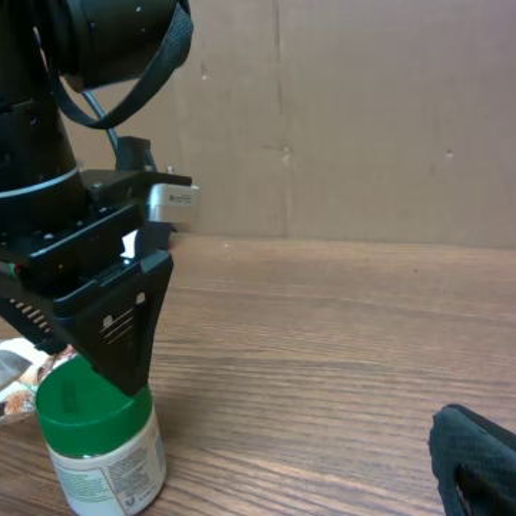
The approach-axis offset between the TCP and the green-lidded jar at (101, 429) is 11.6 cm.
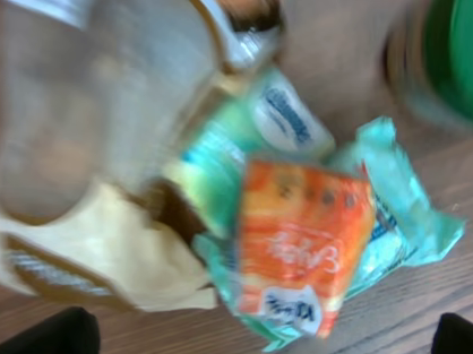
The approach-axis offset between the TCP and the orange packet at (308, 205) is 5.7 cm.
